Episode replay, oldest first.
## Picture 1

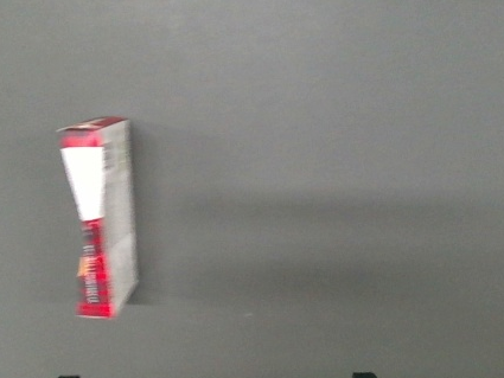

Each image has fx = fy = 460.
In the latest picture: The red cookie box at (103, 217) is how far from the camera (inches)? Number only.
19.2

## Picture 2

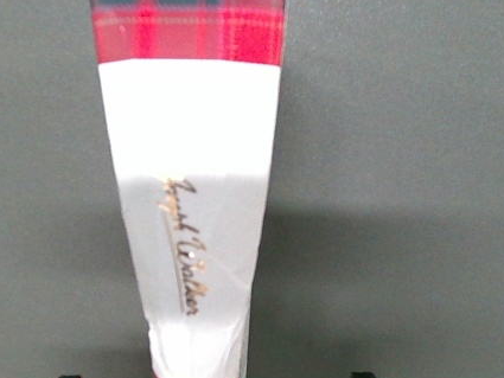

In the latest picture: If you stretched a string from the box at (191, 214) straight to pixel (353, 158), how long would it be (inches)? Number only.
4.7

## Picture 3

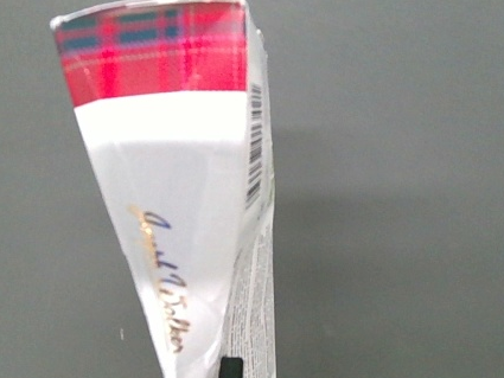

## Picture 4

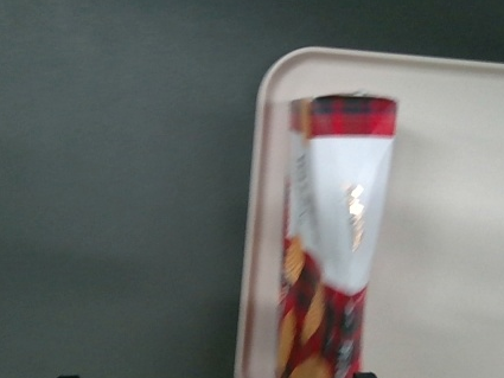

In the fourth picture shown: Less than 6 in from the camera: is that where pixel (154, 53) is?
no

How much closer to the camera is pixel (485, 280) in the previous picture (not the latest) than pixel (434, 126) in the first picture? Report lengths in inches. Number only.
3.8

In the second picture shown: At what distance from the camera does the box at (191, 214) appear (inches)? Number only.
4.0

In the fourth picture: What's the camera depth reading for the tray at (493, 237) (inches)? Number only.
12.9

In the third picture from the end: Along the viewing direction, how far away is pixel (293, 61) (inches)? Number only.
7.8

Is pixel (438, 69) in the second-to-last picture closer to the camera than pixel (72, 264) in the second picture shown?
no

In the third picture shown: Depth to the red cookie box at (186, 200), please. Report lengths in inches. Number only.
4.2

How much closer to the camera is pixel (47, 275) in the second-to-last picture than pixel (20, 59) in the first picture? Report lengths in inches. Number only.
4.5

